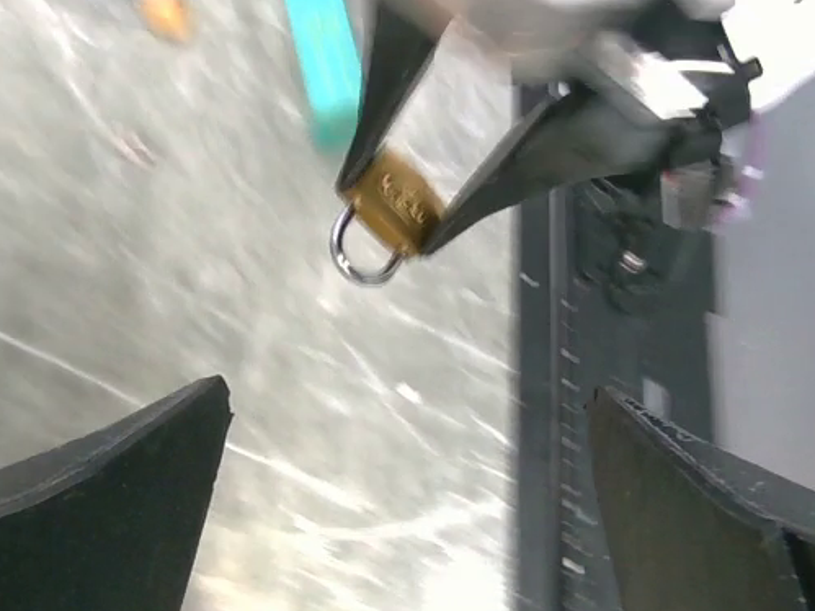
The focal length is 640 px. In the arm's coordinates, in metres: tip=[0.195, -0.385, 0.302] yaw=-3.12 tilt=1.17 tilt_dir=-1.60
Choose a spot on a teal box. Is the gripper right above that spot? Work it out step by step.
Teal box: at (324, 40)
Where the gripper would land: (372, 471)
Gap right in the picture ≈ -0.045 m
Gap up in the picture ≈ 0.280 m
Picture right, in the arm's axes = (cos(yaw), sin(yaw)) = (cos(-3.12), sin(-3.12)) = (-1.000, -0.022)
Picture up, in the arm's axes = (-sin(yaw), cos(yaw)) = (0.022, -1.000)
Move = gap right × picture right + gap up × picture up = -0.045 × (-1.000, -0.022) + 0.280 × (0.022, -1.000) = (0.051, -0.279) m
Goal = tip + move = (0.195, -0.385) + (0.051, -0.279) = (0.246, -0.664) m
Distance to move = √(0.051² + (-0.279)²) = 0.284 m
Lined up (within 0.02 m)? 0.284 ≥ 0.02, so no
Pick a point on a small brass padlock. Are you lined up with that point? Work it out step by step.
Small brass padlock: at (392, 200)
Where the gripper would land: (372, 471)
Gap right in the picture ≈ -0.001 m
Gap up in the picture ≈ 0.092 m
Picture right, in the arm's axes = (cos(yaw), sin(yaw)) = (cos(-3.12), sin(-3.12)) = (-1.000, -0.022)
Picture up, in the arm's axes = (-sin(yaw), cos(yaw)) = (0.022, -1.000)
Move = gap right × picture right + gap up × picture up = -0.001 × (-1.000, -0.022) + 0.092 × (0.022, -1.000) = (0.003, -0.092) m
Goal = tip + move = (0.195, -0.385) + (0.003, -0.092) = (0.198, -0.477) m
Distance to move = √(0.003² + (-0.092)²) = 0.092 m
Lined up (within 0.02 m)? 0.092 ≥ 0.02, so no
